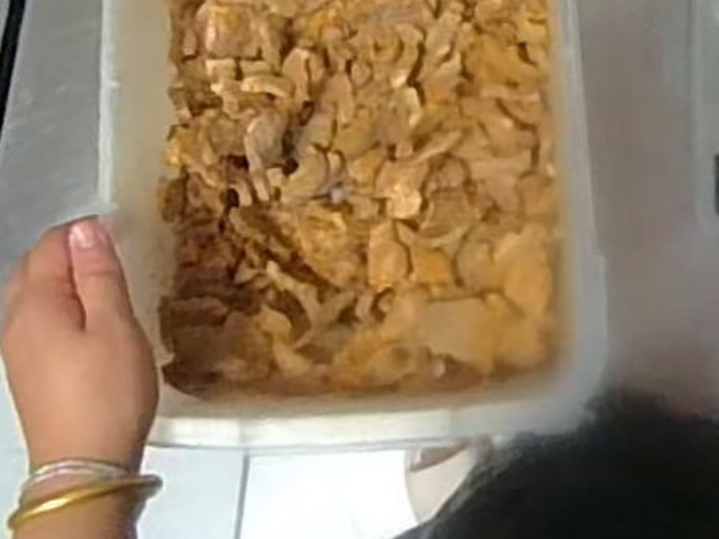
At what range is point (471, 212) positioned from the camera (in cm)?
58.3

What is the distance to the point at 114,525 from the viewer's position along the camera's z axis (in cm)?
49.9

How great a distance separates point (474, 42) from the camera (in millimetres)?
616

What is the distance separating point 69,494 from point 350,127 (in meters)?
0.271

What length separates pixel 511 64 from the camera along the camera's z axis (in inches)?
24.21

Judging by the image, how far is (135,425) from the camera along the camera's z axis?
506 millimetres

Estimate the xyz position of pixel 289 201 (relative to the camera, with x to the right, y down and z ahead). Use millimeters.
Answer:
(-42, -45, 650)

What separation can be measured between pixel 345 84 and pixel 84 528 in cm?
30.6

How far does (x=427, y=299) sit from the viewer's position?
0.567 metres

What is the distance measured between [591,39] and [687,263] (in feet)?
0.509

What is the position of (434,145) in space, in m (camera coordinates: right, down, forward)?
(0.046, -0.075, 0.602)

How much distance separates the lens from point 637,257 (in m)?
0.625

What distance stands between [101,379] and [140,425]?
0.029 metres

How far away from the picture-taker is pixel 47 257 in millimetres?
537

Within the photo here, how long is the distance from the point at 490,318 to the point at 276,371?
0.415ft

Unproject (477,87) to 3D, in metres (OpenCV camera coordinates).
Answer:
(0.074, -0.113, 0.615)

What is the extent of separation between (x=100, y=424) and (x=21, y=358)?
5.8cm

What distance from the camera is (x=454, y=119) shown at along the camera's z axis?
61.7 cm
